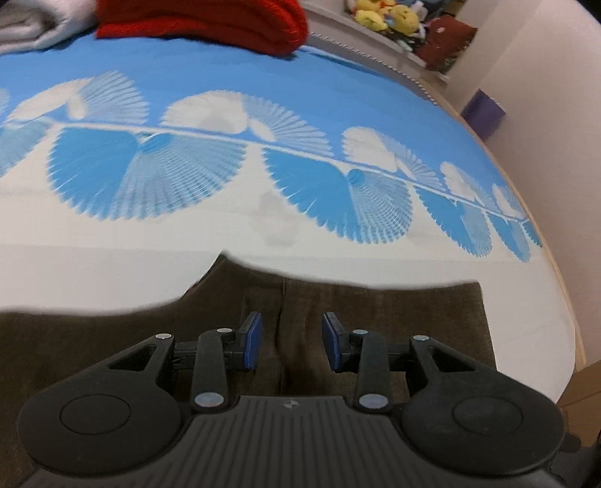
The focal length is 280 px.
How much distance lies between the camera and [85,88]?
0.317m

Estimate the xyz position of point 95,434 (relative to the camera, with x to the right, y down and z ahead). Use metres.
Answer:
(-0.043, 0.040, 0.039)

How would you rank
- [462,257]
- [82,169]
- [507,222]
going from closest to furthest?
1. [82,169]
2. [462,257]
3. [507,222]

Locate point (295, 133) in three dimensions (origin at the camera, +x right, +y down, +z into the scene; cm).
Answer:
(0.1, -20.0, 44.4)

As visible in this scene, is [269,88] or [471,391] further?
[269,88]

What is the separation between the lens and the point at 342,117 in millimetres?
550

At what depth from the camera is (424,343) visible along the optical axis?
0.091 metres

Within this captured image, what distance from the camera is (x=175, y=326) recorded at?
18.5cm

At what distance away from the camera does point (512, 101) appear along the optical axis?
1.013 m

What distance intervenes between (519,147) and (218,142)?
4.930 feet

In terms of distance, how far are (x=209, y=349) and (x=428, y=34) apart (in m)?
1.761

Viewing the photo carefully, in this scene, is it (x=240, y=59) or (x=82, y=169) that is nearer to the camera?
(x=82, y=169)

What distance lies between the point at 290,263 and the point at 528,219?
0.959 meters

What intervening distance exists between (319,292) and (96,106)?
423 millimetres

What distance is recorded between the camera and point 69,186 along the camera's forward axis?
234mm

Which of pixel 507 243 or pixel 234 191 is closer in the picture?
pixel 234 191

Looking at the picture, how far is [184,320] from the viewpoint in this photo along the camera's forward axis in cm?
19.1

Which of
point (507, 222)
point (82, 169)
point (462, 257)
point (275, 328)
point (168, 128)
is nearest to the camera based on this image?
point (275, 328)

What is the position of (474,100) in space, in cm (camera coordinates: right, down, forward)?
(94.9, -80.0, 108.8)

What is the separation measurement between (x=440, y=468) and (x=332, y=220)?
13.24 inches

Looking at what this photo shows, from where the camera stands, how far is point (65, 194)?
22.7cm

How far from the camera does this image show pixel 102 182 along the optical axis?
10.04 inches

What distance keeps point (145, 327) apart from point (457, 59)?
1744 millimetres
